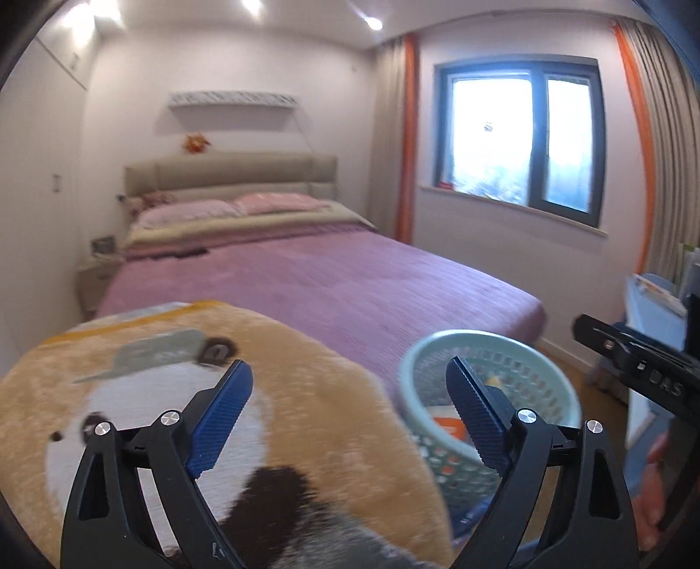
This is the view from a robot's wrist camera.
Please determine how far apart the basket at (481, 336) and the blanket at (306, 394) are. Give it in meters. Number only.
0.313
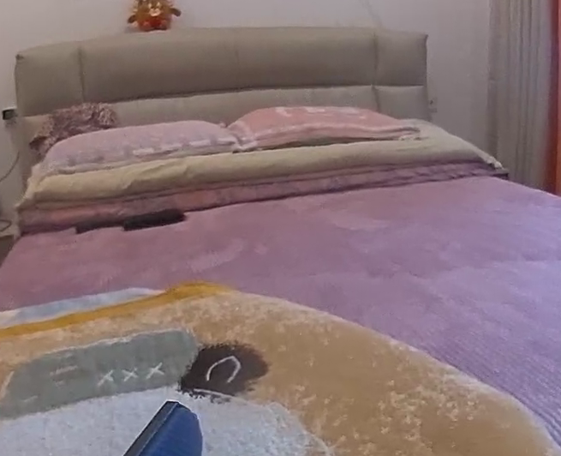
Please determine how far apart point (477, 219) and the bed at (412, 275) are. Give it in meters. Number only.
0.435
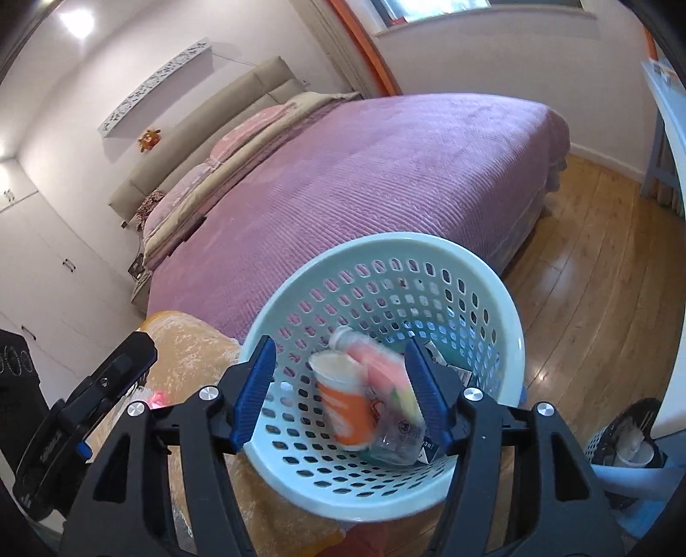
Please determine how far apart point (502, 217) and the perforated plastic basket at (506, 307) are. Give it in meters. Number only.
0.548
